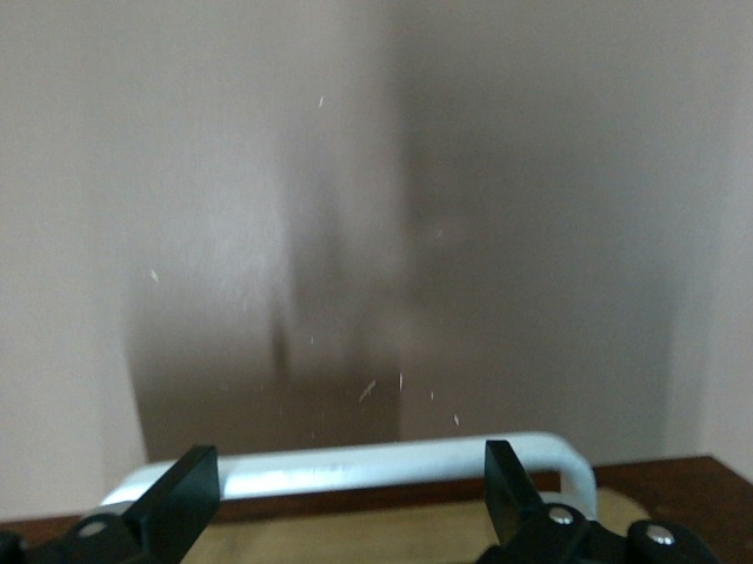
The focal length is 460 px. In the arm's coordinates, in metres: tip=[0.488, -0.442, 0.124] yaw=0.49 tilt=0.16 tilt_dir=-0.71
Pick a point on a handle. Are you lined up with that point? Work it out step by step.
Handle: pixel (388, 461)
Spot straight below the gripper: (351, 459)
Error right in the image: about 0.013 m
Error up in the image: about 0.000 m
Image right, in the arm's axes = (cos(yaw), sin(yaw)) = (cos(0.49), sin(0.49)) = (0.882, 0.471)
Image up, in the arm's axes = (-sin(yaw), cos(yaw)) = (-0.471, 0.882)
Move = error right * image right + error up * image up = 0.013 * (0.882, 0.471) + 0.000 * (-0.471, 0.882) = (0.011, 0.006) m
Target = tip + move = (0.488, -0.442) + (0.011, 0.006) = (0.499, -0.436) m
Distance to move = sqrt(0.011^2 + 0.006^2) = 0.013 m
Lined up (within 0.02 m)? 0.013 < 0.02, so yes
